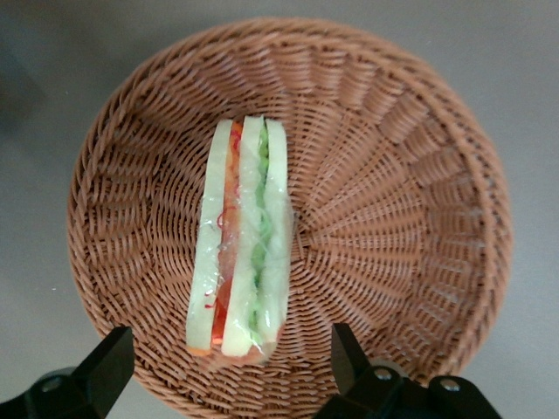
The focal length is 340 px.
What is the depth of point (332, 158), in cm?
24.5
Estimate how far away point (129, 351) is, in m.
0.141
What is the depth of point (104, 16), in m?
0.252
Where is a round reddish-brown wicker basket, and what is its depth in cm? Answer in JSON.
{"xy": [400, 257], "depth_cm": 25.6}
